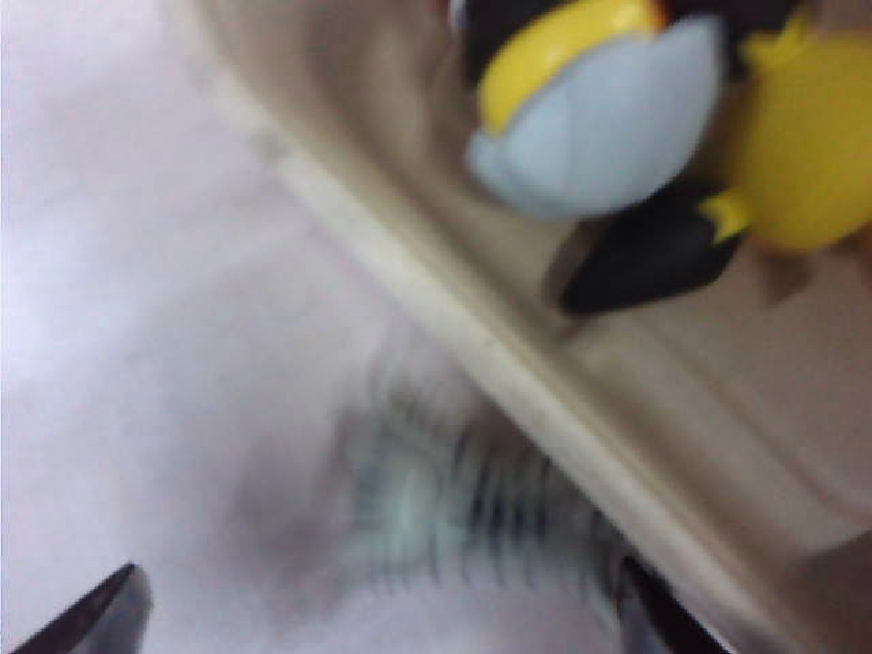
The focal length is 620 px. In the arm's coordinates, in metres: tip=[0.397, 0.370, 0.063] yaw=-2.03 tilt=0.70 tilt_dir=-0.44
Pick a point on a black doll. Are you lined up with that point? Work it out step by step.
Black doll: pixel (654, 260)
Going straight down, the gripper lands at: (400, 539)
Gap right in the image: about 0.042 m
Gap up in the image: about 0.050 m
Image right, in the arm's axes = (cos(yaw), sin(yaw)) = (cos(-2.03), sin(-2.03)) = (-0.443, -0.896)
Image up, in the arm's axes = (-sin(yaw), cos(yaw)) = (0.896, -0.443)
Move = gap right * image right + gap up * image up = 0.042 * (-0.443, -0.896) + 0.050 * (0.896, -0.443) = (0.026, -0.060) m
New position = tip + move = (0.397, 0.370) + (0.026, -0.060) = (0.423, 0.310) m
Distance to move = sqrt(0.026^2 + (-0.060)^2) = 0.065 m
Lined up (within 0.02 m)? 0.065 >= 0.02, so no
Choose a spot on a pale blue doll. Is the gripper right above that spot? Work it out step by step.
Pale blue doll: pixel (600, 123)
Going straight down, the gripper lands at: (400, 539)
Gap right in the image: about 0.030 m
Gap up in the image: about 0.064 m
Image right, in the arm's axes = (cos(yaw), sin(yaw)) = (cos(-2.03), sin(-2.03)) = (-0.443, -0.896)
Image up, in the arm's axes = (-sin(yaw), cos(yaw)) = (0.896, -0.443)
Move = gap right * image right + gap up * image up = 0.030 * (-0.443, -0.896) + 0.064 * (0.896, -0.443) = (0.044, -0.055) m
New position = tip + move = (0.397, 0.370) + (0.044, -0.055) = (0.441, 0.315) m
Distance to move = sqrt(0.044^2 + (-0.055)^2) = 0.070 m
Lined up (within 0.02 m)? 0.070 >= 0.02, so no
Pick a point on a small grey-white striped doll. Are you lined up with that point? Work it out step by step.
Small grey-white striped doll: pixel (450, 511)
Going straight down, the gripper lands at: (400, 539)
Gap right in the image: about 0.009 m
Gap up in the image: about 0.005 m
Image right, in the arm's axes = (cos(yaw), sin(yaw)) = (cos(-2.03), sin(-2.03)) = (-0.443, -0.896)
Image up, in the arm's axes = (-sin(yaw), cos(yaw)) = (0.896, -0.443)
Move = gap right * image right + gap up * image up = 0.009 * (-0.443, -0.896) + 0.005 * (0.896, -0.443) = (0.000, -0.010) m
New position = tip + move = (0.397, 0.370) + (0.000, -0.010) = (0.397, 0.360) m
Distance to move = sqrt(0.000^2 + (-0.010)^2) = 0.010 m
Lined up (within 0.02 m)? 0.010 < 0.02, so yes
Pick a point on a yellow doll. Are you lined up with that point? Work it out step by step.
Yellow doll: pixel (804, 151)
Going straight down, the gripper lands at: (400, 539)
Gap right in the image: about 0.060 m
Gap up in the image: about 0.062 m
Image right, in the arm's axes = (cos(yaw), sin(yaw)) = (cos(-2.03), sin(-2.03)) = (-0.443, -0.896)
Image up, in the arm's axes = (-sin(yaw), cos(yaw)) = (0.896, -0.443)
Move = gap right * image right + gap up * image up = 0.060 * (-0.443, -0.896) + 0.062 * (0.896, -0.443) = (0.029, -0.081) m
New position = tip + move = (0.397, 0.370) + (0.029, -0.081) = (0.426, 0.289) m
Distance to move = sqrt(0.029^2 + (-0.081)^2) = 0.086 m
Lined up (within 0.02 m)? 0.086 >= 0.02, so no
